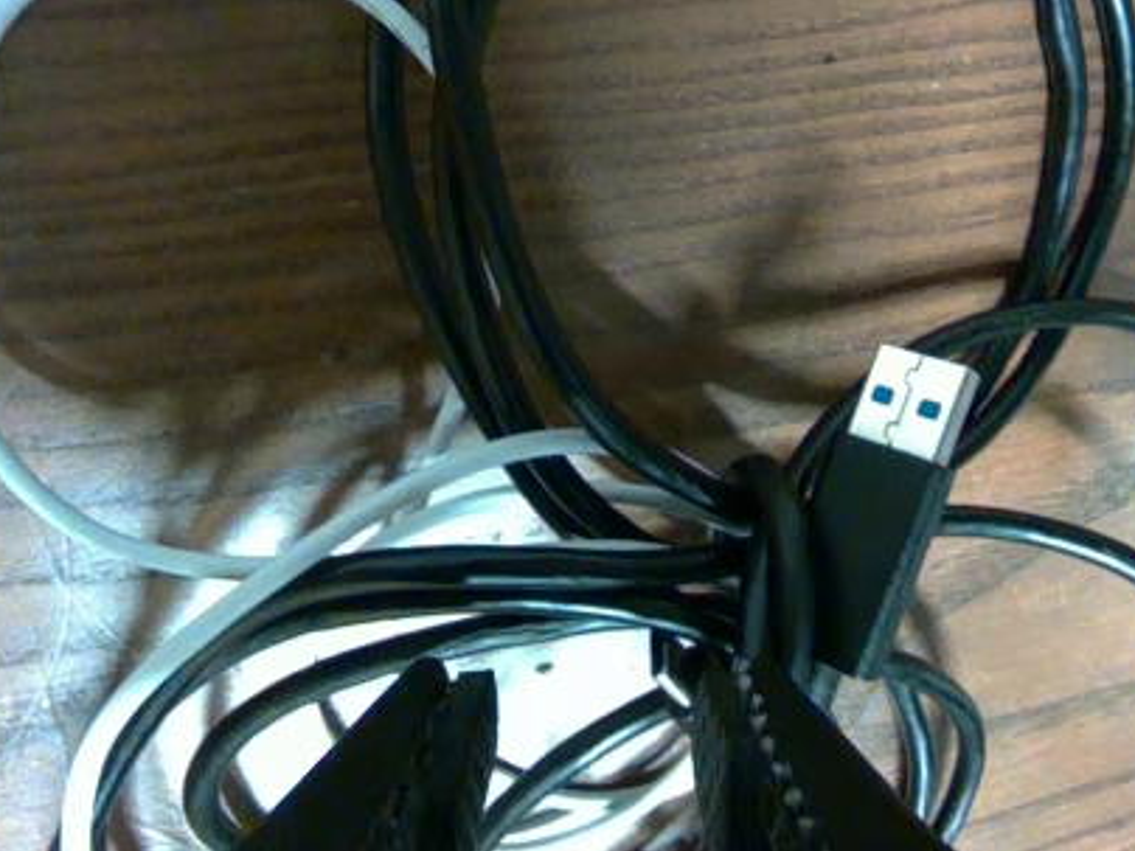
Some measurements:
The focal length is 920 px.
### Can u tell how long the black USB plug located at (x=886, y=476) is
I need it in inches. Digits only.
1.6

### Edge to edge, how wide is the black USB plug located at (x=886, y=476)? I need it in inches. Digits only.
0.6

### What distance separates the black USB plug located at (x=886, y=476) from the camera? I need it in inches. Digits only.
4.4

